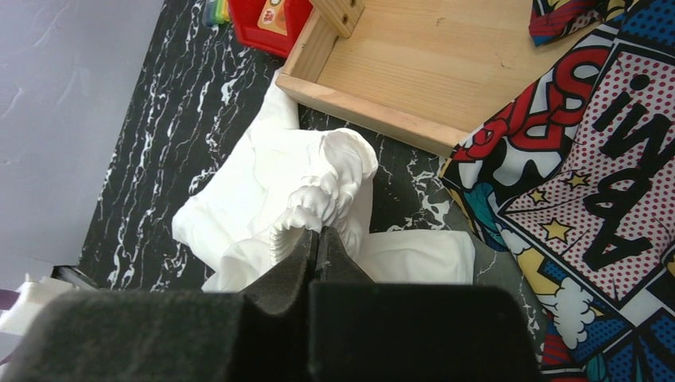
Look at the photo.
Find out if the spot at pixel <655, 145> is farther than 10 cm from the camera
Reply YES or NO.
YES

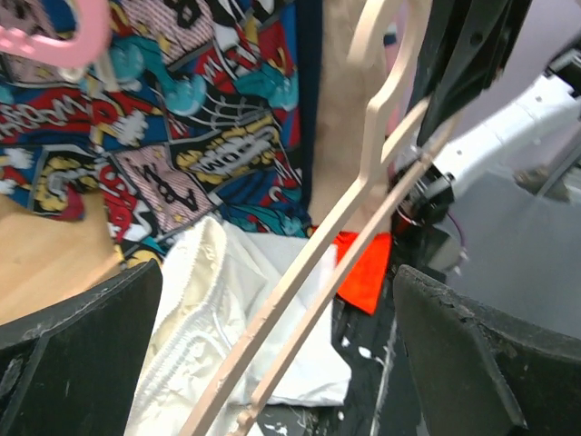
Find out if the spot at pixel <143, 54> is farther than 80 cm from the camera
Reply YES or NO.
NO

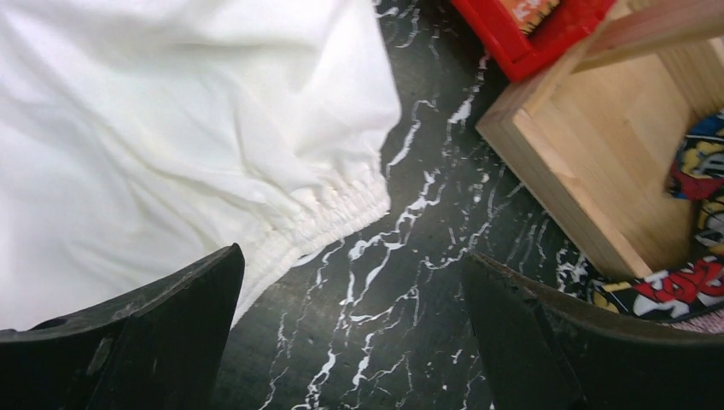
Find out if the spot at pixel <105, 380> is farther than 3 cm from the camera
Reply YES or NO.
YES

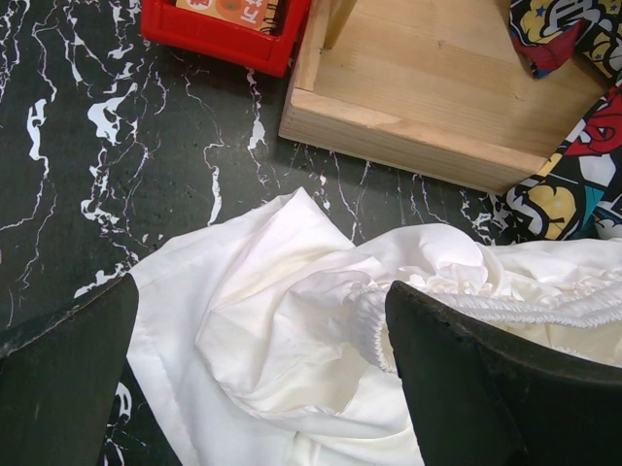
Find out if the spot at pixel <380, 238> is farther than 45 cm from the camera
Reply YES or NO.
NO

